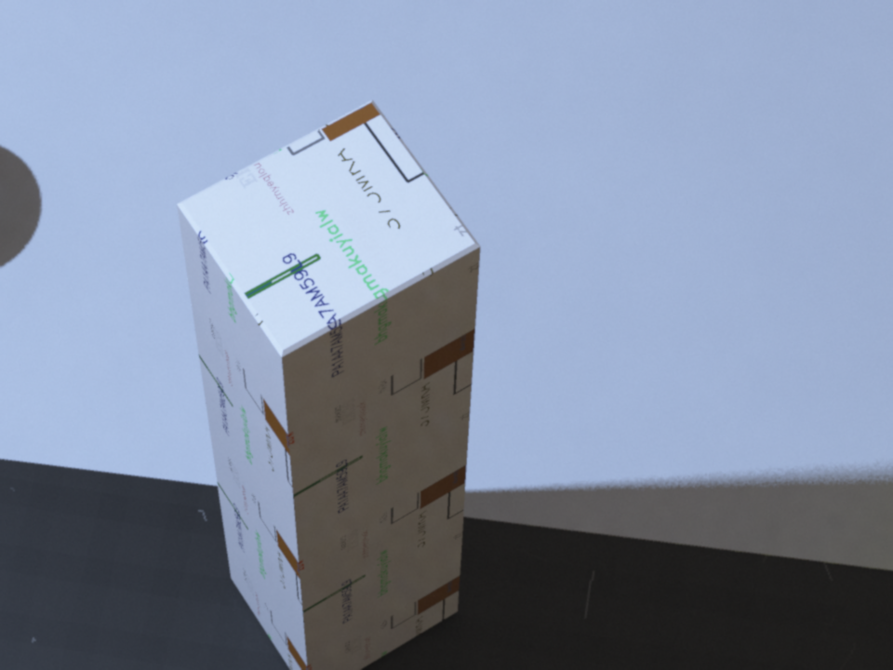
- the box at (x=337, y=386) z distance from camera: 0.514 m
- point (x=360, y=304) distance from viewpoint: 0.493 m
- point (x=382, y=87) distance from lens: 0.744 m
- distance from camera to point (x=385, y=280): 0.495 m
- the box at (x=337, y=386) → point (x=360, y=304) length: 0.027 m
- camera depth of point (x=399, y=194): 0.504 m
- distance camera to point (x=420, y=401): 0.545 m
